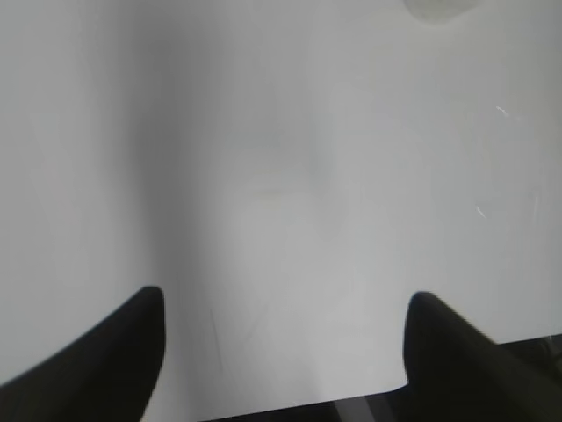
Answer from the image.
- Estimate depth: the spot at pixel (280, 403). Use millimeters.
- 363 millimeters
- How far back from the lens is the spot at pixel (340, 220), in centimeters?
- 35.9 centimeters
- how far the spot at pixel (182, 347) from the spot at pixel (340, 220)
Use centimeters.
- 16.9 centimeters
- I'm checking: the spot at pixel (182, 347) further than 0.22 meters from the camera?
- yes
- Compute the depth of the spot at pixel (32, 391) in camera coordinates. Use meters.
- 0.071 meters
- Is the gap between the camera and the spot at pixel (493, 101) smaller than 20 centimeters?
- no
